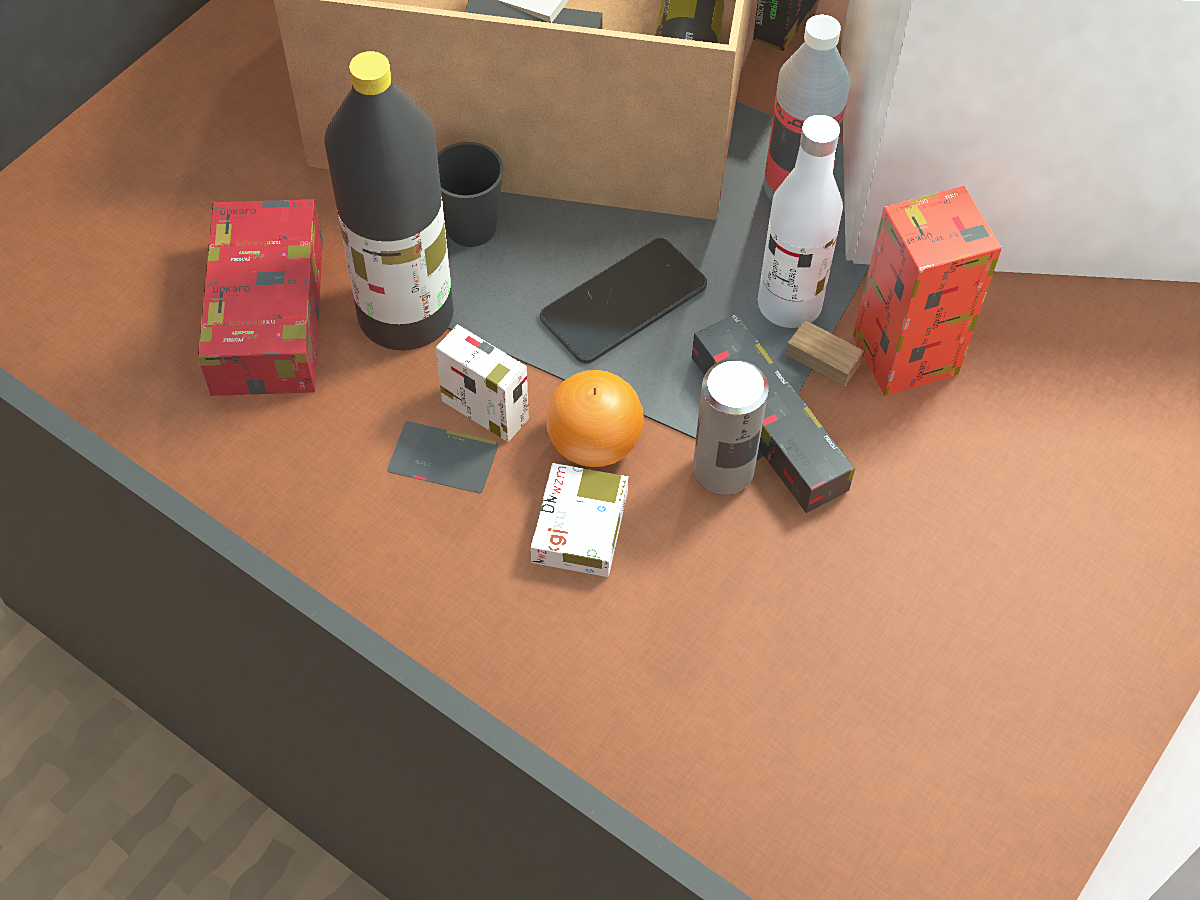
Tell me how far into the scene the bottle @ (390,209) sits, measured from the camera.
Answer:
approx. 4.4 feet
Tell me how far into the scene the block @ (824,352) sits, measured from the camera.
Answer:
approx. 4.9 feet
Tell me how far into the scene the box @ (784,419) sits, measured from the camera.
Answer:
approx. 4.7 feet
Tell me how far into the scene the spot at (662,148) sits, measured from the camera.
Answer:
approx. 5.0 feet
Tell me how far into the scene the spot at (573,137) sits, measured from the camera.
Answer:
approx. 5.0 feet
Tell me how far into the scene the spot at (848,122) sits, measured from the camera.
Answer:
approx. 5.3 feet
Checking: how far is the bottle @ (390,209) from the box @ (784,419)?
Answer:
approx. 1.2 feet
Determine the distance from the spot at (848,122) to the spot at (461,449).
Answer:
approx. 1.7 feet
